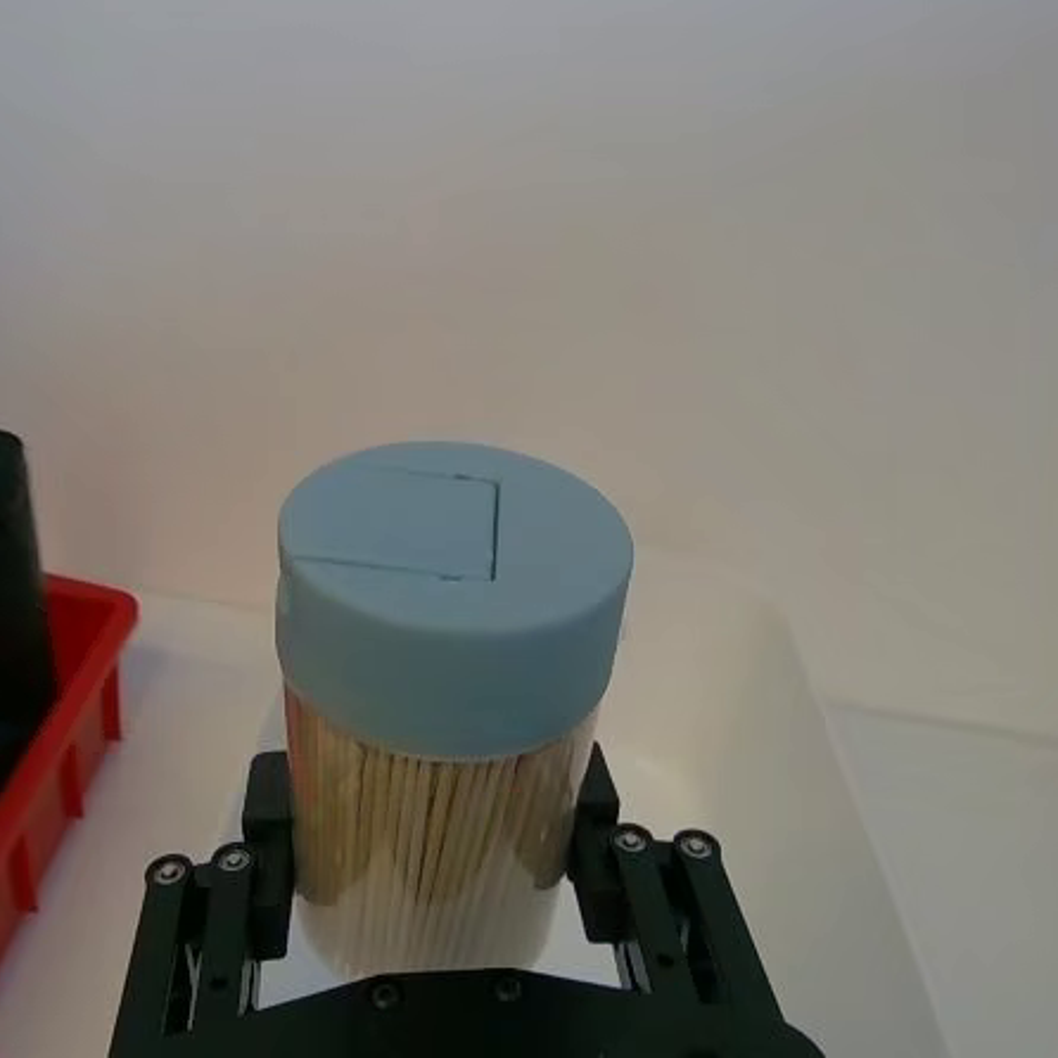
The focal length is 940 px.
(1) Check whether the matt pale blue plastic lid measures more than 0.03 m from side to side.
Solution: yes
(2) What's the depth to the matt pale blue plastic lid (m)?
Solution: 0.110
